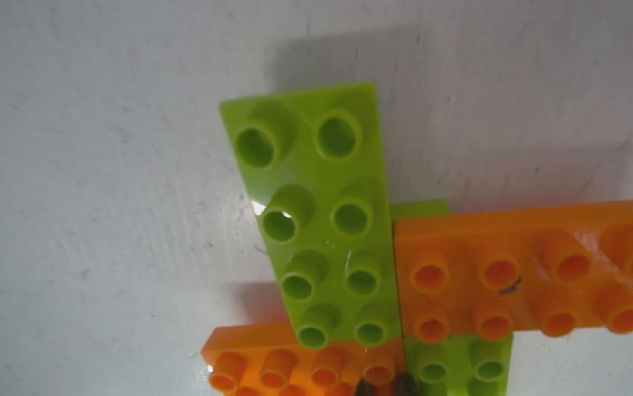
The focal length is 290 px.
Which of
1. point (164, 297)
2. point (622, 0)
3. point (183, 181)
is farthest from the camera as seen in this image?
point (164, 297)

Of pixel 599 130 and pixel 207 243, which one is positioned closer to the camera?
pixel 599 130

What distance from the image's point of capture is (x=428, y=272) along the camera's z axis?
71 millimetres

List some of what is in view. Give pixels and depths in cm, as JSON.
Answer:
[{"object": "orange brick", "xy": [292, 376], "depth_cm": 9.5}]

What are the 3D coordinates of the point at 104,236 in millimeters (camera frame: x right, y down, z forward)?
(-69, 12, 105)

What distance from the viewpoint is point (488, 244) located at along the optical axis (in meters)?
0.066

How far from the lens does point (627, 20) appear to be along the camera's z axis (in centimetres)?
6.0

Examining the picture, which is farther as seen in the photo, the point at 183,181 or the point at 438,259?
the point at 183,181

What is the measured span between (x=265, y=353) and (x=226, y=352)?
0.041 feet

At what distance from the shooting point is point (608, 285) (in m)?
0.065

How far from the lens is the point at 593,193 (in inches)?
2.95

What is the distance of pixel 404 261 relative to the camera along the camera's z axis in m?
0.071

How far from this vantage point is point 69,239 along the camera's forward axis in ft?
0.352

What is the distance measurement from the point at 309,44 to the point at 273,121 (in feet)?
0.075

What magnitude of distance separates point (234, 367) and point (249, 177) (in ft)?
0.201

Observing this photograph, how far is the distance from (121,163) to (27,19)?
0.113 ft

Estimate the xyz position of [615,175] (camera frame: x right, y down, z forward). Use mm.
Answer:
(83, -6, 72)

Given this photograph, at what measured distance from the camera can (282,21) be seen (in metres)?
0.071
